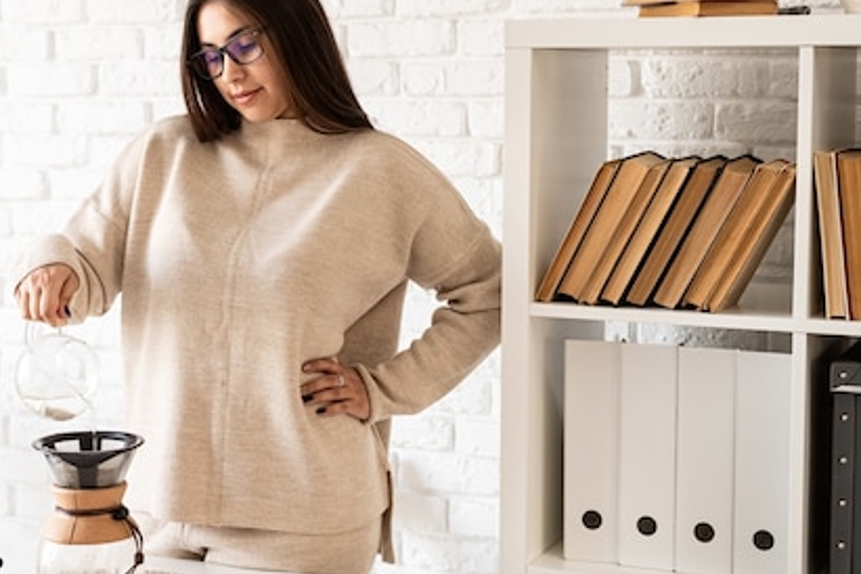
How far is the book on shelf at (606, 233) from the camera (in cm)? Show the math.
Endpoints: (648, 152), (562, 298)
Physical size: about 25.7 cm
Apparent size = sqrt((648 - 562)^2 + (298 - 152)^2) = 169 px
Focal length: about 1680 px
Depth = focal length * physical size / apparent size = 1680 * 25.7 / 169 = 255.5 cm
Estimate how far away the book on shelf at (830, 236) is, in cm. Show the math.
Endpoints: (824, 151), (837, 319)
Physical size: about 23.7 cm
Apparent size = sqrt((837 - 824)^2 + (319 - 151)^2) = 169 px
Depth = focal length * physical size / apparent size = 1680 * 23.7 / 169 = 235.6 cm
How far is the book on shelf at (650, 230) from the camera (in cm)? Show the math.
Endpoints: (685, 158), (608, 302)
Physical size: about 24.5 cm
Apparent size = sqrt((685 - 608)^2 + (302 - 158)^2) = 163 px
Depth = focal length * physical size / apparent size = 1680 * 24.5 / 163 = 252.5 cm
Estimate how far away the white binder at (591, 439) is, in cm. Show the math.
Endpoints: (594, 340), (591, 563)
Physical size: about 34.4 cm
Apparent size = sqrt((594 - 591)^2 + (563 - 340)^2) = 223 px
Depth = focal length * physical size / apparent size = 1680 * 34.4 / 223 = 259.2 cm
